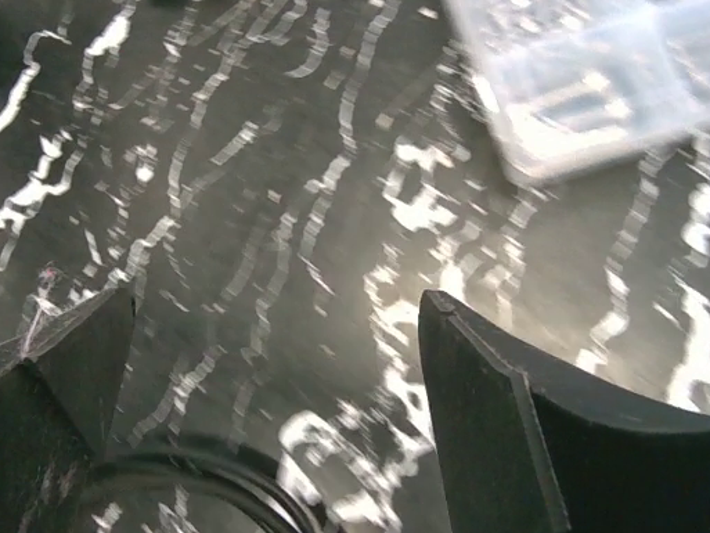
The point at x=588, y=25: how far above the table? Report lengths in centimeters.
Roughly 3.9 cm.
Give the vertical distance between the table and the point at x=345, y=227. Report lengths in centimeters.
Roughly 0.0 cm.
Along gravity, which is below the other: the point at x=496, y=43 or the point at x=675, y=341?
The point at x=675, y=341.
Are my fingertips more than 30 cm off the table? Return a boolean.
False.
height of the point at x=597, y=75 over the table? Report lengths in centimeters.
Roughly 3.8 cm.
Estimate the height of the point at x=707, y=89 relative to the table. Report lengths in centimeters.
Roughly 3.7 cm.
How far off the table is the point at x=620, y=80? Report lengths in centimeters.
Roughly 3.8 cm.
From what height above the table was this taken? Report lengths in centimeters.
Roughly 26.8 cm.
